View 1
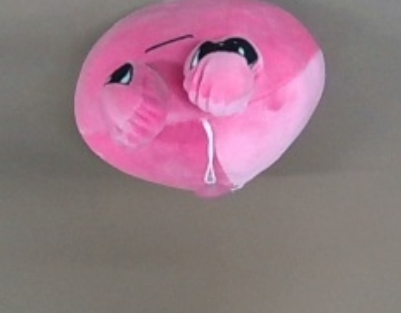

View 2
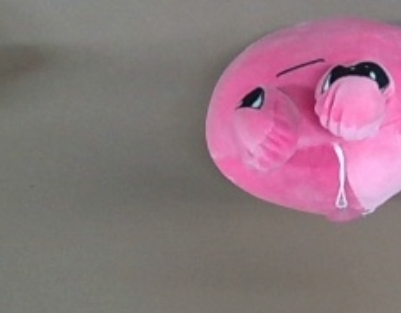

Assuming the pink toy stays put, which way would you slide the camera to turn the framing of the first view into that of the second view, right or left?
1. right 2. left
2
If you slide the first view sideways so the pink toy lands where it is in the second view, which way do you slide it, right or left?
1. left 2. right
2
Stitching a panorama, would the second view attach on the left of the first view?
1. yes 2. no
1
